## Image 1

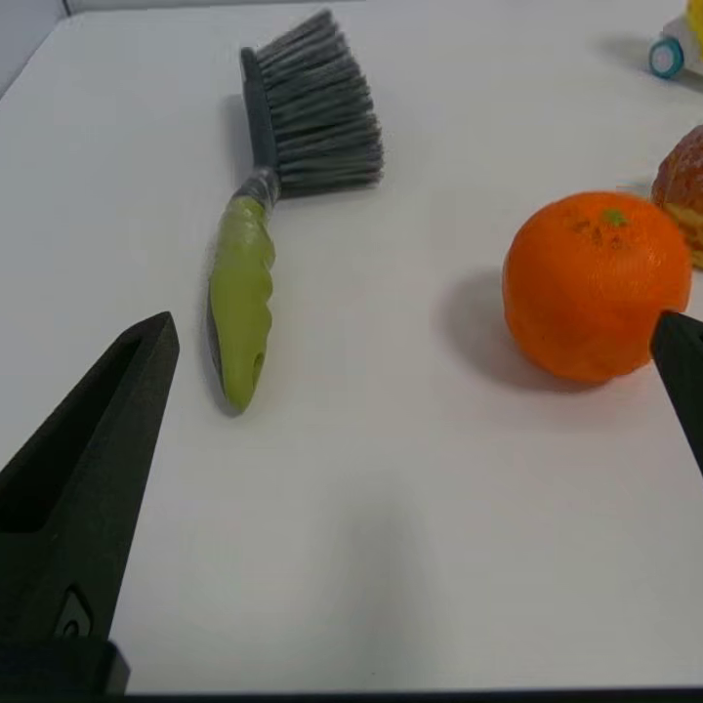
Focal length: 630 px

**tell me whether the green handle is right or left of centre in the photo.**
left

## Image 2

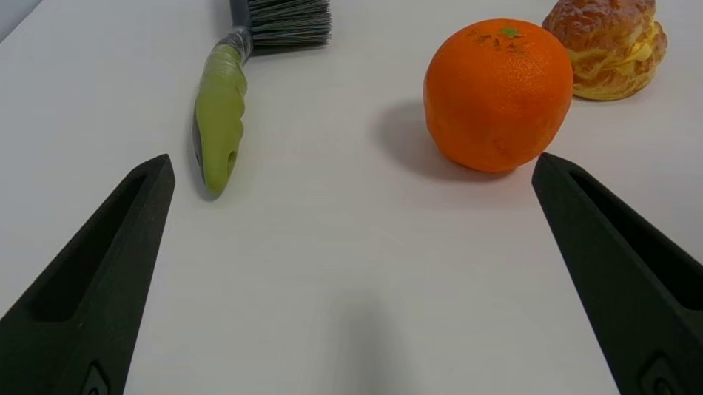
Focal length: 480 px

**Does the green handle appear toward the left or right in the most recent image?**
left

